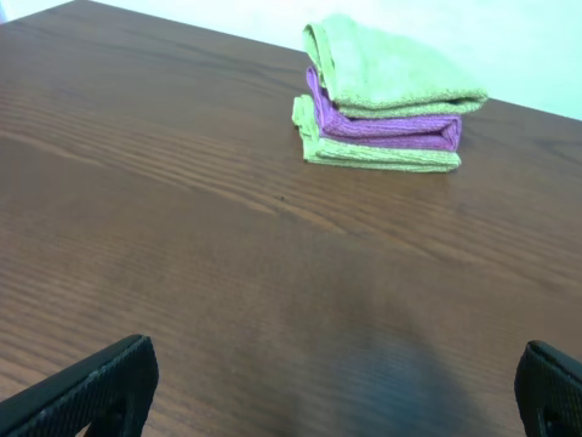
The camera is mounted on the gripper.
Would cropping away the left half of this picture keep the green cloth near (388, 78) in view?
Yes.
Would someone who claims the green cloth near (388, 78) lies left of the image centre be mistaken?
Yes.
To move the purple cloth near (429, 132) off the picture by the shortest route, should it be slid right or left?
Right.
